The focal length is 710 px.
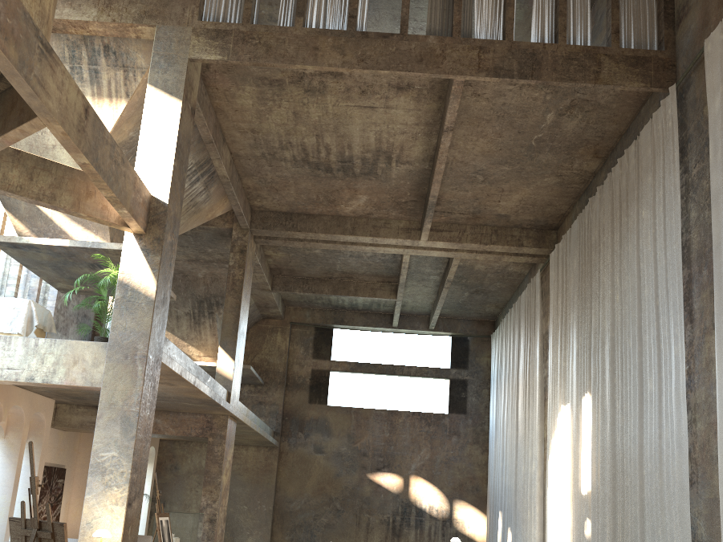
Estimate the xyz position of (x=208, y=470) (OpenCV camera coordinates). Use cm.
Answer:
(-377, 489, 1689)

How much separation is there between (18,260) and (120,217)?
15.7 feet

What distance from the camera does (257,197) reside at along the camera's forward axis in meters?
18.4

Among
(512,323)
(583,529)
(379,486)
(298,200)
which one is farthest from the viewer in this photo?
(379,486)

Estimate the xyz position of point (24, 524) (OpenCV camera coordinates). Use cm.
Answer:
(-258, 193, 522)

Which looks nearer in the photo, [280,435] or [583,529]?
[583,529]

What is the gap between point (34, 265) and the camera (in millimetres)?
14509

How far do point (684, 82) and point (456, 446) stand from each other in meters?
17.7

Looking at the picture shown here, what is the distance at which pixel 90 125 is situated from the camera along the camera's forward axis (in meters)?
8.90

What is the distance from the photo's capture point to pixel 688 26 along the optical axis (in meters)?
11.7

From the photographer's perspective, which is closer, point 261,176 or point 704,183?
point 704,183

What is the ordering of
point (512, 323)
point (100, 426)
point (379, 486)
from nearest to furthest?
point (100, 426), point (512, 323), point (379, 486)

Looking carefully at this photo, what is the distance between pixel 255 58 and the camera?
12.1 metres

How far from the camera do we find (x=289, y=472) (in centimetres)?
2600

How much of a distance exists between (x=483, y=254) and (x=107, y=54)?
10.8 metres

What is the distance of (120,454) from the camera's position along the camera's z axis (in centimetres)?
995

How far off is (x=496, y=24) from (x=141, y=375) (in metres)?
8.33

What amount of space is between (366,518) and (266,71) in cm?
1771

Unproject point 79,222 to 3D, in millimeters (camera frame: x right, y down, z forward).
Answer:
(-5359, -896, 13680)

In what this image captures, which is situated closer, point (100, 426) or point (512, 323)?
point (100, 426)

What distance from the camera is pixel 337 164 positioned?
1637 cm

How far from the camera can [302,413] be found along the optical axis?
26728mm

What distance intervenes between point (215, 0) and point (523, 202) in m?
8.54
